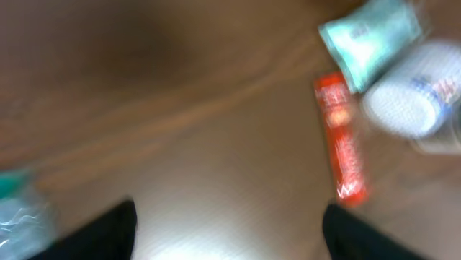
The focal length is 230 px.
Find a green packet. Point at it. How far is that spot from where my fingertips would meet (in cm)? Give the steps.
Where the fingertips would meet: at (230, 213), depth: about 9.5 cm
Green packet: at (365, 37), depth: about 27.3 cm
Ahead = object depth - fingertip depth = 27.3 - 9.5 = 17.8 cm
Right of the fingertips: about 15.7 cm
Down from the fingertips: about -14.3 cm
Straight-line distance = sqrt(ahead^2 + right^2 + down^2) = sqrt(17.8^2 + 15.7^2 + (-14.3)^2) = 27.7 cm
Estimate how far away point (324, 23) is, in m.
0.288
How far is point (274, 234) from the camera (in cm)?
26.0
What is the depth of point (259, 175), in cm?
25.8
